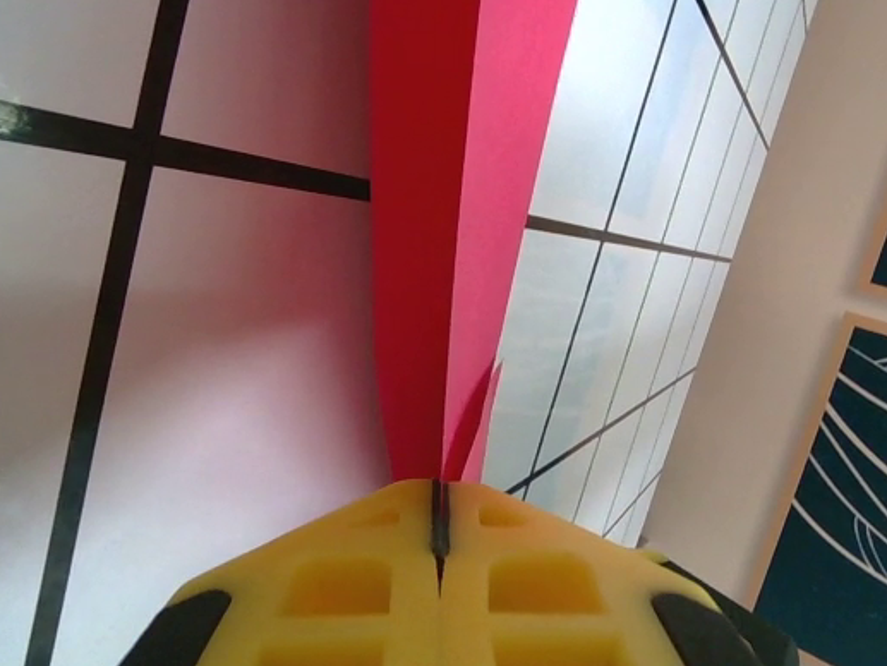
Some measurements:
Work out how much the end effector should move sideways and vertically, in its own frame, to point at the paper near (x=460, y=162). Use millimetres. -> Shift 3 mm right and 38 mm up.
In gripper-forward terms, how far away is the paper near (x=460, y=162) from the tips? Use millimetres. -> 40 mm in the pointing direction.
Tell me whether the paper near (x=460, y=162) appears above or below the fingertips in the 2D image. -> In the 2D image, the paper near (x=460, y=162) is above the fingertips.
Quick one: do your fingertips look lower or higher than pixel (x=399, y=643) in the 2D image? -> In the 2D image, the fingertips appear higher than pixel (x=399, y=643).
